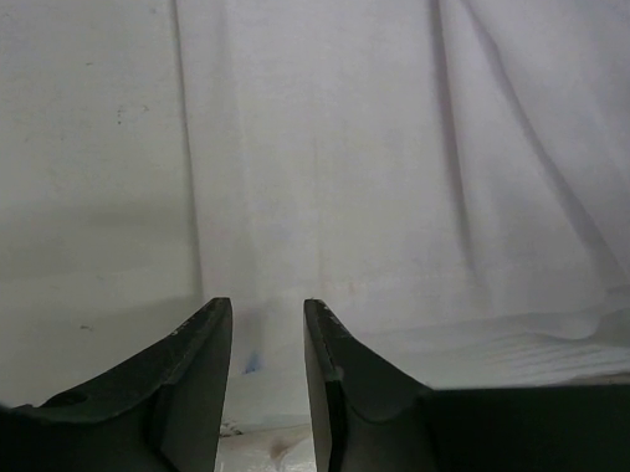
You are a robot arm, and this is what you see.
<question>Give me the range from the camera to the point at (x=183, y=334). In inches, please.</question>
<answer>4.2in</answer>
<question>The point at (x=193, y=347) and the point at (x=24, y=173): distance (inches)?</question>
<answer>3.6in</answer>
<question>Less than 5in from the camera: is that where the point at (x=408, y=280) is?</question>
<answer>no</answer>
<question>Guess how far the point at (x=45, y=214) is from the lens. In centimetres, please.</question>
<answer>15.1cm</answer>
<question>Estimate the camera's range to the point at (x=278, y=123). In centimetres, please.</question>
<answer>16.1cm</answer>
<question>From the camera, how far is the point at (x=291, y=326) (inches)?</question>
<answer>7.1in</answer>
